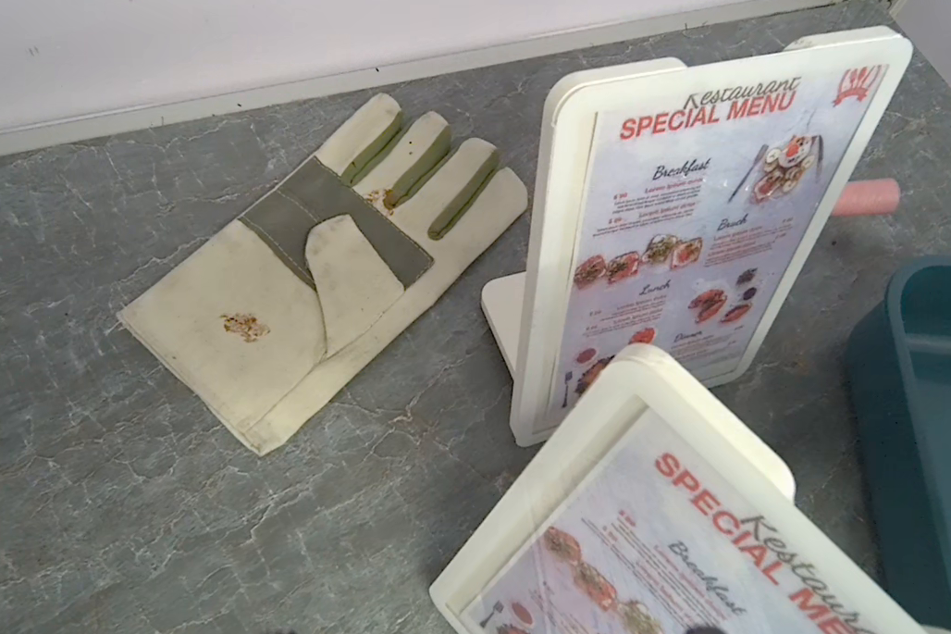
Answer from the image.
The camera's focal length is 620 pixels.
After a vertical flip (top swapped with bottom), which half of the image would the glove be in, left or right?
left
Which thirds line could the glove reach without crossing the centre of the frame: right or left?
left
